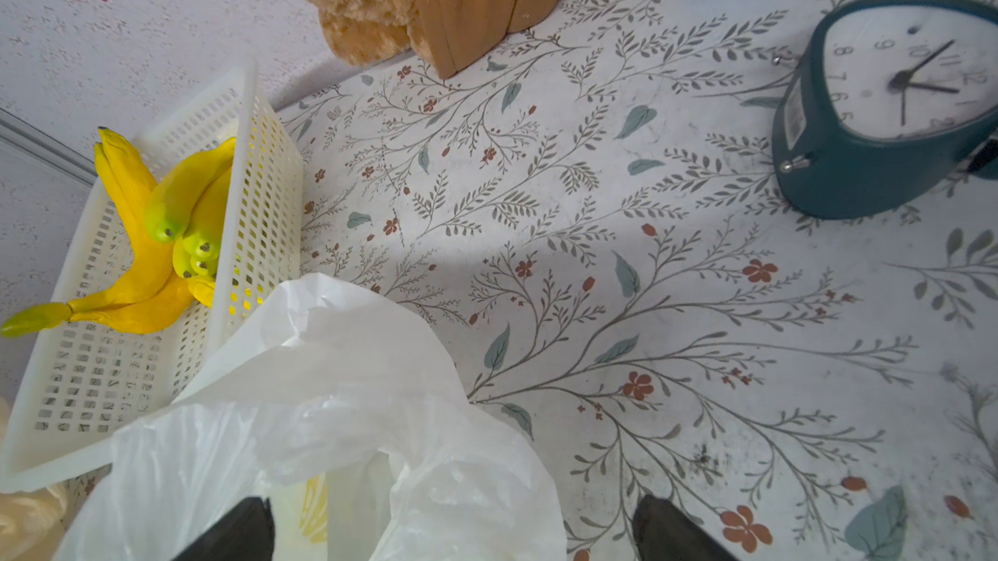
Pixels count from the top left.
what move, relative to the hand itself, reaches the yellow banana @ (181,186)
Report lengths in cm. Just the number. Positive means right and up and forward. (-25.8, 1.8, 30.1)
which direction should the robot hand go, and how much, to face the teal alarm clock @ (896,106) straight on
Report lengths in cm. Just the number. Positive means right and up. (19.9, 8.4)
Forward gap along the approach axis between gripper tips and the teal alarm clock @ (896,106) (cm)? Just the number. 13.3
